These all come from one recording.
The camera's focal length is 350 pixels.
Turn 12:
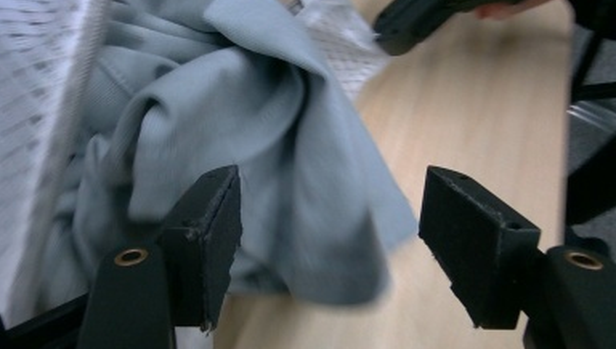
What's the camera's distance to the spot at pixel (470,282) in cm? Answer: 7.7 cm
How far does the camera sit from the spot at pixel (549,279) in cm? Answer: 6.3 cm
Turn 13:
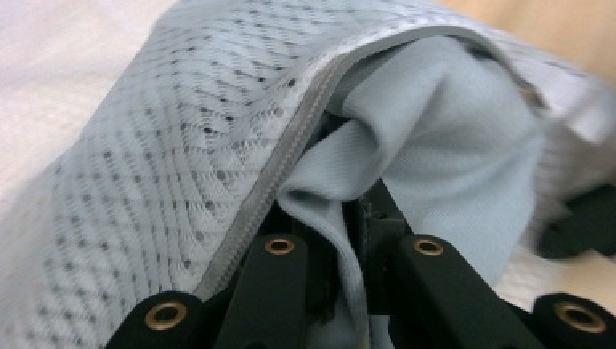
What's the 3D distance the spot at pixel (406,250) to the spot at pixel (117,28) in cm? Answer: 21.3 cm
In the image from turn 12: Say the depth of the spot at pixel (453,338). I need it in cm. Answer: 16.9 cm
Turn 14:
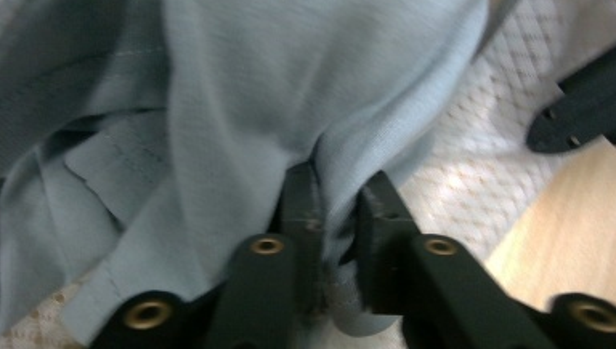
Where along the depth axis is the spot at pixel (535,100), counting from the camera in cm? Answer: 12.7 cm
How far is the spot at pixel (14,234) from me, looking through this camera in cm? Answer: 8.9 cm
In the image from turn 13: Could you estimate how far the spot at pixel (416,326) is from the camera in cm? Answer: 6.2 cm
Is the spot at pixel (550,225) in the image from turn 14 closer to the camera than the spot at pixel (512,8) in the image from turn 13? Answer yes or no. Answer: Yes
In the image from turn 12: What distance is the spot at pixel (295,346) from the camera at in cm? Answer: 15.4 cm
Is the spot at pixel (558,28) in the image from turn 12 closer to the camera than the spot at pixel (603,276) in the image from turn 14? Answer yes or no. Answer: No
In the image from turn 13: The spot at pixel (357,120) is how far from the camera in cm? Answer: 8.7 cm
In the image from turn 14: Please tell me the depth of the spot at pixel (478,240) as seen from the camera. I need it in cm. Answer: 11.7 cm
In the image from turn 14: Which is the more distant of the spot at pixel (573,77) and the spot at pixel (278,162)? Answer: The spot at pixel (573,77)
